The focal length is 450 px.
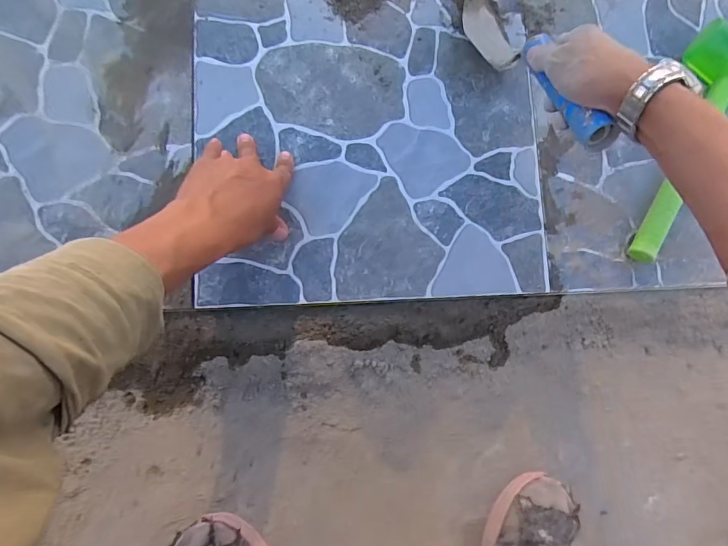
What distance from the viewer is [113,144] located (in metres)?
0.523

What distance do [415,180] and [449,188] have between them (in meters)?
0.042

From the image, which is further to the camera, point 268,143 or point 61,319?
point 268,143

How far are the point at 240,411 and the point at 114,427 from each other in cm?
13.1

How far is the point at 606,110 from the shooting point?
0.363m

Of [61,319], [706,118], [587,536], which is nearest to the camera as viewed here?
[61,319]

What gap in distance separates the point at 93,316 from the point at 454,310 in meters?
0.359

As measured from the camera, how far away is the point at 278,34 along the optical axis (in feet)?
1.802

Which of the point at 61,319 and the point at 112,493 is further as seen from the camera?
the point at 112,493

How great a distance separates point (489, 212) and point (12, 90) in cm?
54.0

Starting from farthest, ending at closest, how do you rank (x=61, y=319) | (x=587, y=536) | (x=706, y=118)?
1. (x=587, y=536)
2. (x=706, y=118)
3. (x=61, y=319)

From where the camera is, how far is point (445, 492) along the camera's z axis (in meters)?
0.504

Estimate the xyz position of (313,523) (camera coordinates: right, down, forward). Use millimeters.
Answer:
(-54, 280, 503)

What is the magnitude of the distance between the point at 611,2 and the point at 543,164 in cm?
24.8

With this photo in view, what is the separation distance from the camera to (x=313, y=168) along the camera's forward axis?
20.60 inches

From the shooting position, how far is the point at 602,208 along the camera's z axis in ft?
1.755

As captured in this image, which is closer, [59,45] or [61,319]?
[61,319]

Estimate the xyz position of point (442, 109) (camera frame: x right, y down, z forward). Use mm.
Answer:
(99, -199, 544)

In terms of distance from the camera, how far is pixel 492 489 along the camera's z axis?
1.667 feet

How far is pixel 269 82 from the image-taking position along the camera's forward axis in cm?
53.8

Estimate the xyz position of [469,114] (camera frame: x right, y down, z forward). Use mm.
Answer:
(131, -194, 542)

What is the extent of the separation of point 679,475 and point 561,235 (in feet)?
1.105

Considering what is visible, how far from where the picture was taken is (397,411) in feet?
1.700
